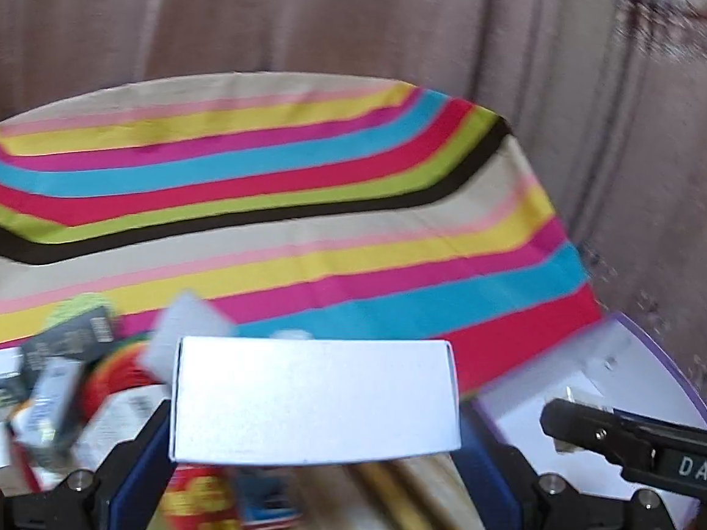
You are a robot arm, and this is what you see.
Need the farther of the plain white box at (250, 399) and the striped cloth at (328, 206) from the camera.
striped cloth
Does the plain white box at (250, 399) fit in 53 mm of space side to side?
yes
